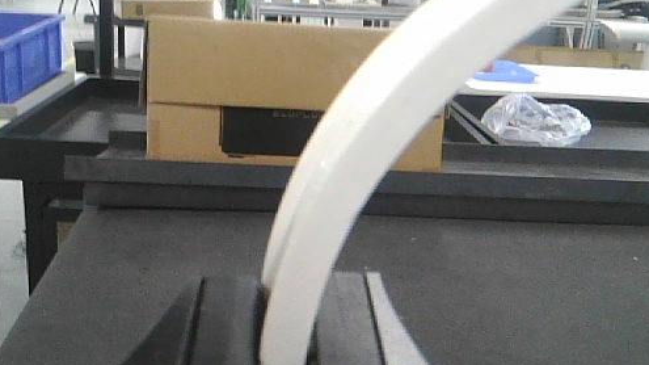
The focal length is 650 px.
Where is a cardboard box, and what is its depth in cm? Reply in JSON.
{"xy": [240, 92], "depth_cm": 99.0}
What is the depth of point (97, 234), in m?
0.926
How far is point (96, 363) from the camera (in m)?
0.651
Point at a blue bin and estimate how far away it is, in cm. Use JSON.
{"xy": [1, 53], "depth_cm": 153.7}
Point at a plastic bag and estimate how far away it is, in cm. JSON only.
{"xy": [517, 118], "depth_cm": 182.7}
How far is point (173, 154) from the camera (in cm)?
100.9
